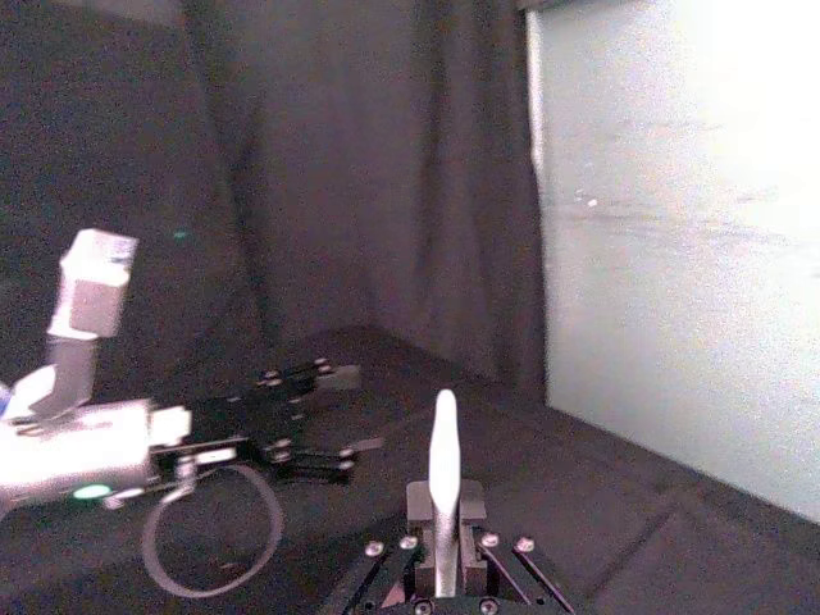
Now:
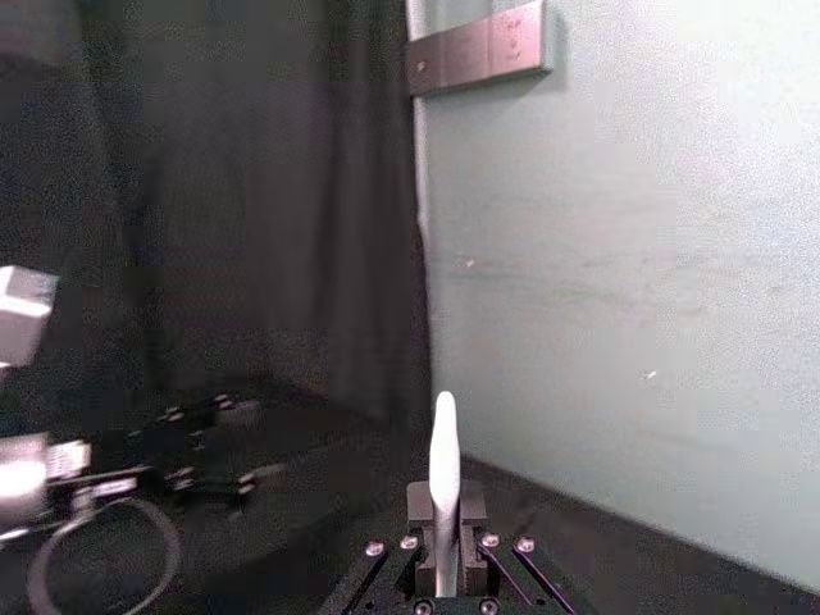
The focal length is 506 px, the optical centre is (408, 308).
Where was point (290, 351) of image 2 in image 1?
[394, 303]
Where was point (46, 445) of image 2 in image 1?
[150, 411]
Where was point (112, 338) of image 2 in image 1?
[222, 292]
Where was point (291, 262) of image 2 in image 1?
[393, 208]
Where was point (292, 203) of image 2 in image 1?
[393, 144]
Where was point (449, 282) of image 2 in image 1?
[566, 225]
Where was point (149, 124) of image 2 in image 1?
[244, 69]
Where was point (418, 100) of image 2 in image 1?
[532, 14]
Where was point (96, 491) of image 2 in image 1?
[199, 459]
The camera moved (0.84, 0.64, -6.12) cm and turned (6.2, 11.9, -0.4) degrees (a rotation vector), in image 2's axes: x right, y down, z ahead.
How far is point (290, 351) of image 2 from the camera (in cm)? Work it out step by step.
Match in image 1: (394, 303)
Lens distortion: small
Without the rotation = (394, 303) rotated by (-6.2, -11.9, 0.4) degrees = (286, 358)
Shift in y = 358 − 351 = 7 px, too small to triangulate
Depth by eye ≈ 92.1 cm
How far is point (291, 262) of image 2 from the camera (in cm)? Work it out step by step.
Match in image 1: (393, 208)
Lens distortion: small
Without the rotation = (393, 208) rotated by (-6.2, -11.9, 0.4) degrees = (287, 262)
Shift in x = 287 − 291 = -4 px, too small to triangulate
Depth by eye ≈ 88.4 cm
